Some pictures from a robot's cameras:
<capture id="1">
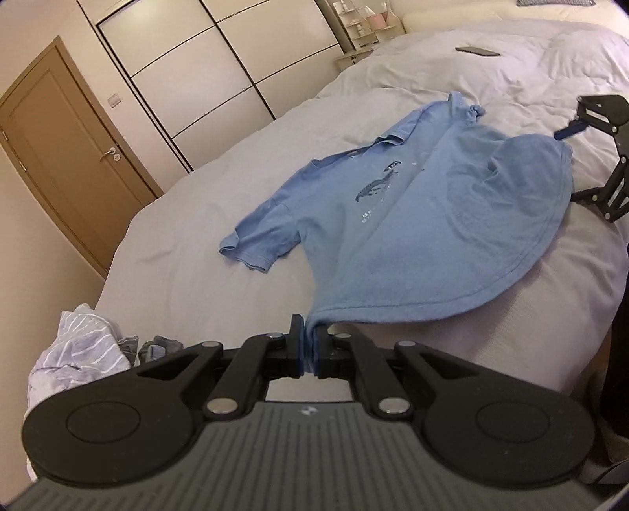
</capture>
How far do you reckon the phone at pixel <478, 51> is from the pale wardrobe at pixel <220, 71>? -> I get 184.4cm.
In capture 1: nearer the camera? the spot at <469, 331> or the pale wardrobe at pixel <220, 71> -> It's the spot at <469, 331>.
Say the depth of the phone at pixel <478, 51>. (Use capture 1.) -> Somewhere near 62.8cm.
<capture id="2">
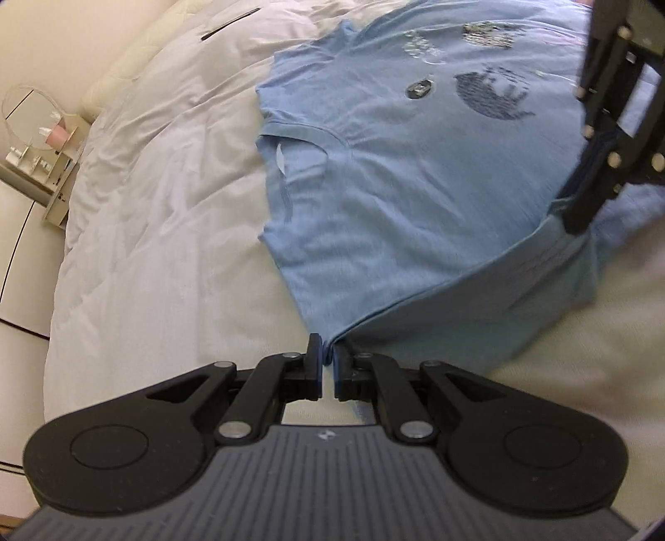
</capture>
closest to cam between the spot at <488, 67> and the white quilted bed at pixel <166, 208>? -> The spot at <488, 67> is nearer.
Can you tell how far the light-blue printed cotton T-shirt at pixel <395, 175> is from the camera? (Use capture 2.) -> Looks like 24.0cm.
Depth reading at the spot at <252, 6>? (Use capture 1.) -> That's 158.8cm.
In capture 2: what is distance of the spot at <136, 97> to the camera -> The camera is 58.3cm from the spot at <136, 97>.
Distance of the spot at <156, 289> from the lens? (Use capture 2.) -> The depth is 35.2cm.
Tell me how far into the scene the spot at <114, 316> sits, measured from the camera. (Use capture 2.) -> About 39.7cm.
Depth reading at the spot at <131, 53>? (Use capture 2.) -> Roughly 86.8cm from the viewpoint.
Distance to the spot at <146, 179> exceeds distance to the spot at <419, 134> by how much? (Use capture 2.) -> The gap is 26.6cm.
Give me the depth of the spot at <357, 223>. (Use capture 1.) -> Roughly 40.5cm from the viewpoint.
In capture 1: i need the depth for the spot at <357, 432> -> The spot at <357, 432> sits about 5.4cm away.
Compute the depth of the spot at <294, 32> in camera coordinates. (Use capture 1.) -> About 175.2cm from the camera.
